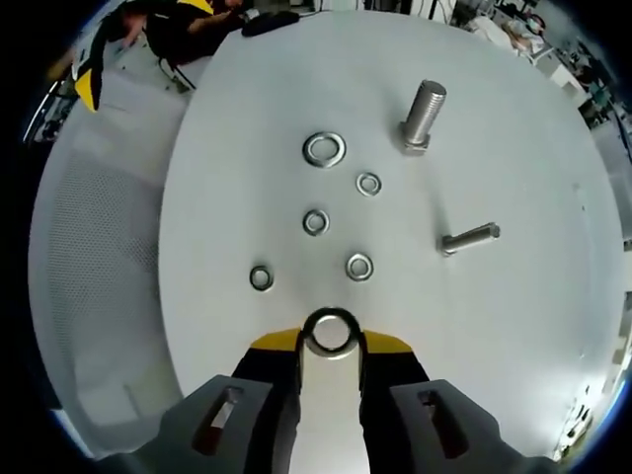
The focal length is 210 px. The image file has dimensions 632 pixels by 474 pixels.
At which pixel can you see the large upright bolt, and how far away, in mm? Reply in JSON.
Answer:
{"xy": [424, 117], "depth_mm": 114}

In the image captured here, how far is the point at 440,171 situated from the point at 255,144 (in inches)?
6.45

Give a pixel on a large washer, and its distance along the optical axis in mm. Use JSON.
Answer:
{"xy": [332, 313], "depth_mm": 122}

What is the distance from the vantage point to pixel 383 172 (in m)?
0.153

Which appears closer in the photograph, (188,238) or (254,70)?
(188,238)

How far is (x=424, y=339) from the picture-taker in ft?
0.426

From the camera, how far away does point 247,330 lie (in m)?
0.141

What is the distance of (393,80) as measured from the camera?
0.173m

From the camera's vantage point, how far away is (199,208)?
0.162 meters

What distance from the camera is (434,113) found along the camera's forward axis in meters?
0.108

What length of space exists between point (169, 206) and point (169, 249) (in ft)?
0.143

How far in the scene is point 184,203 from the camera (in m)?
0.164

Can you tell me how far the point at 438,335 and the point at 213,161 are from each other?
244mm

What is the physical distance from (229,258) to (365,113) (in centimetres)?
17.3

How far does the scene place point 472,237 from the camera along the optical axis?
0.318 ft

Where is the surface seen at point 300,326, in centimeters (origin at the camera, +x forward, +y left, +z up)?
(13.9, 1.6, -6.0)

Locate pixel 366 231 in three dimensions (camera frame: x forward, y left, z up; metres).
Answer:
(0.147, -0.031, 0.007)

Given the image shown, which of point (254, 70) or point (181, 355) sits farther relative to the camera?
point (254, 70)

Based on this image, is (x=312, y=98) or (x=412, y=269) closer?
(x=412, y=269)
